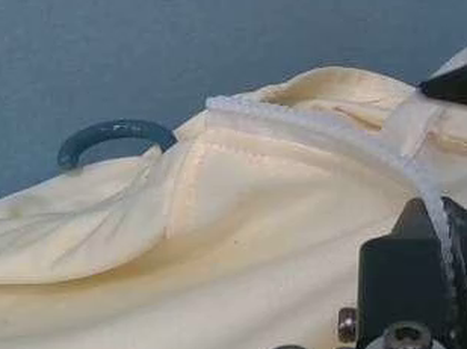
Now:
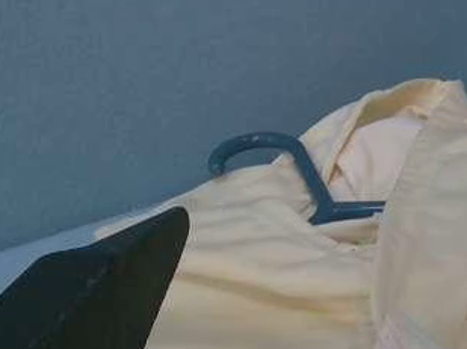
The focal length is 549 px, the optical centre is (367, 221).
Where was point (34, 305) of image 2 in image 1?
on the gripper
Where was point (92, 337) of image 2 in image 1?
on the gripper
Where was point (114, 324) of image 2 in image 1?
on the gripper
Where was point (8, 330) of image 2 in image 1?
on the gripper
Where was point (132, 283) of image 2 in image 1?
on the gripper
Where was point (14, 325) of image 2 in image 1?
on the gripper
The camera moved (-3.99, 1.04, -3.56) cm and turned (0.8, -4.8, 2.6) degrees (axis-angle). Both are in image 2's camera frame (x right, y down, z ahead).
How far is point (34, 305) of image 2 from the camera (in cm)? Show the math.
Match in image 1: it moves with the camera, so can't triangulate
Estimated depth ~ 10.3 cm
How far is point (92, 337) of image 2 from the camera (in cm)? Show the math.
Match in image 1: it moves with the camera, so can't triangulate
Estimated depth ~ 10.8 cm
